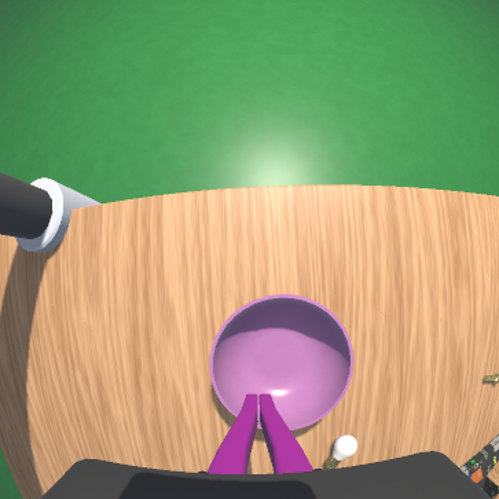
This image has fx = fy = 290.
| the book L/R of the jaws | Right. |
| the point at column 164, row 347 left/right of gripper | Left. |
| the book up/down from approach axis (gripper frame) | 17 centimeters down. |
